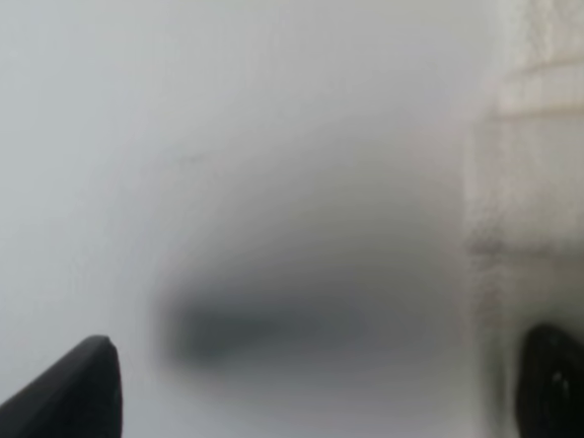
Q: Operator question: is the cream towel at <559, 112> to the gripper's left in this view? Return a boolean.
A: False
